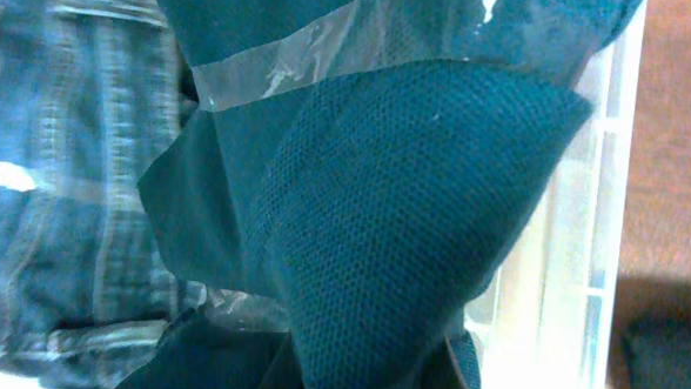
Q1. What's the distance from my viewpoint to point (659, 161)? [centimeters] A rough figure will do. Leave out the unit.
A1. 23

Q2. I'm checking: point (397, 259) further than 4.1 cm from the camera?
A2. yes

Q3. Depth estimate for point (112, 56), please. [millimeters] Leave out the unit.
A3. 194

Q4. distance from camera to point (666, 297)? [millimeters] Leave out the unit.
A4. 227

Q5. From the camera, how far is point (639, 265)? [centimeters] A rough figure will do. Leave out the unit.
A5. 23

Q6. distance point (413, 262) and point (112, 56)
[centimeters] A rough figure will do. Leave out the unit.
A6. 20

